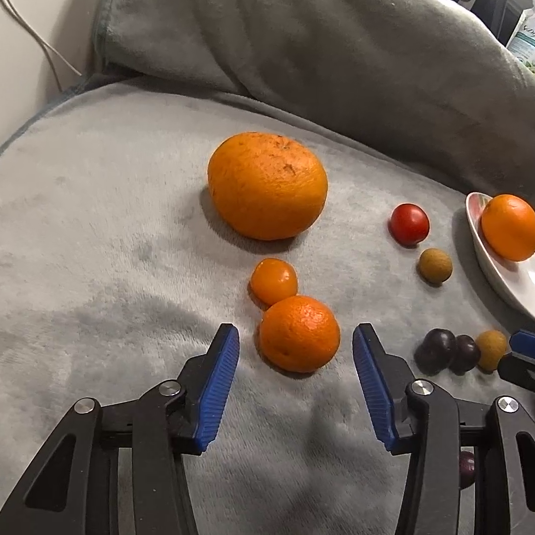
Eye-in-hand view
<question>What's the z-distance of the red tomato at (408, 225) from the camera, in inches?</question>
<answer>Depth: 9 in.</answer>
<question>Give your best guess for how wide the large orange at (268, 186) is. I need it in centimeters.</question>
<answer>Around 7 cm across.</answer>
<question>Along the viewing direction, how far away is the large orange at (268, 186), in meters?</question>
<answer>Its depth is about 0.15 m.</answer>
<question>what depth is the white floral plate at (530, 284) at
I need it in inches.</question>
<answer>Estimated at 11 in.</answer>
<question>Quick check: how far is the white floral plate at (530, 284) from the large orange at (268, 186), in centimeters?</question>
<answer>Roughly 32 cm.</answer>
